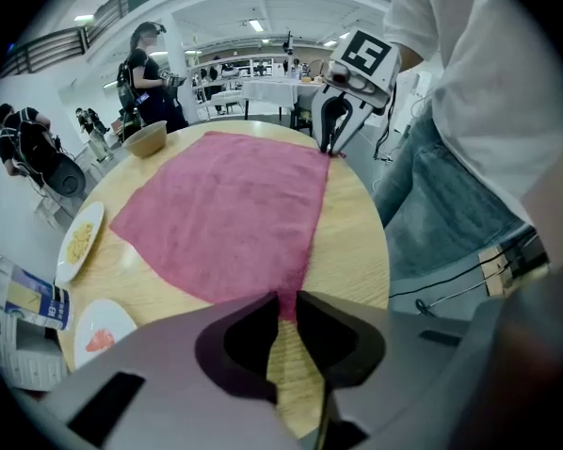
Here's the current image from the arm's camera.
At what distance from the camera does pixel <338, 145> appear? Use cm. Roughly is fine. 20
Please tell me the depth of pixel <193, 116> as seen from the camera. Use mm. 2310
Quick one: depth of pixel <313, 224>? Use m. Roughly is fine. 0.15
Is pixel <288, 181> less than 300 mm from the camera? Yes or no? Yes
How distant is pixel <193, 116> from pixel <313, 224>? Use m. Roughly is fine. 3.72
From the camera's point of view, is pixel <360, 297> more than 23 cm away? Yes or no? No
